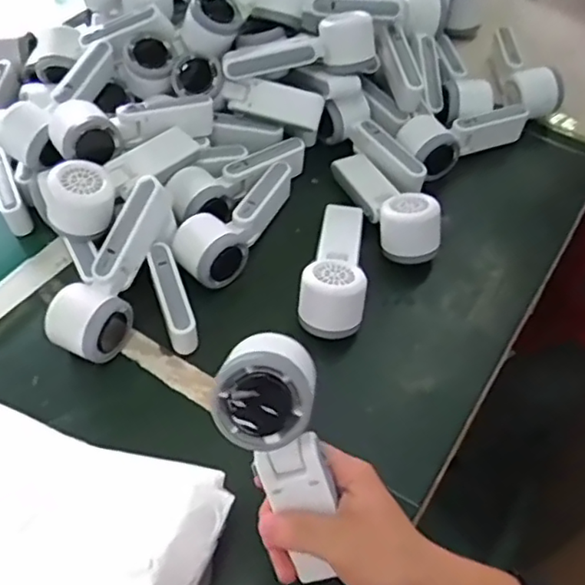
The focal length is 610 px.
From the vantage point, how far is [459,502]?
117.3 cm

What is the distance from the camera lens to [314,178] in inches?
27.88

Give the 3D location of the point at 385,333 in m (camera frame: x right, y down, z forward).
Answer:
(0.086, 0.038, 0.572)

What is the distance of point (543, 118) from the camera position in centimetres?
75.6

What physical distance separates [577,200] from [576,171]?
0.113 metres

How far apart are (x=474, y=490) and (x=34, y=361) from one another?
915mm

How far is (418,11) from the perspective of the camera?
75.3 cm

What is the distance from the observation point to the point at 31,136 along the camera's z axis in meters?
0.616

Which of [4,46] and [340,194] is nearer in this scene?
[340,194]

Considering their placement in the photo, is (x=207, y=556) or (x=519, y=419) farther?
(x=519, y=419)

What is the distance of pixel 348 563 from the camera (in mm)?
371

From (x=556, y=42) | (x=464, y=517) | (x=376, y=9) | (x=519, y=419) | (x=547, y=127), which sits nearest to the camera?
(x=376, y=9)

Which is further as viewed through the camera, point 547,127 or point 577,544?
point 577,544

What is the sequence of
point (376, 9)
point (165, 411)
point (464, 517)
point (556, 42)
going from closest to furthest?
point (165, 411) → point (376, 9) → point (556, 42) → point (464, 517)

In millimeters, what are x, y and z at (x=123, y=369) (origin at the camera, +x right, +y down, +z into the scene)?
(-151, 69, 549)

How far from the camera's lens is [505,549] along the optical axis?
108.5 centimetres

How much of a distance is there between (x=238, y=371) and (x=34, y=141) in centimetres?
39.8

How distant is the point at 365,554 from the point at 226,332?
0.872ft

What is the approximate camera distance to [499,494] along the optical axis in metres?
1.191

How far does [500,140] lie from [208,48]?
1.192ft

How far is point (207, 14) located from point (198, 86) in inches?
3.06

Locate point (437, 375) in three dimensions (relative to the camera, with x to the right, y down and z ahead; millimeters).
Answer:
(131, 74, 553)

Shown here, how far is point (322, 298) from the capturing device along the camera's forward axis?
534 millimetres
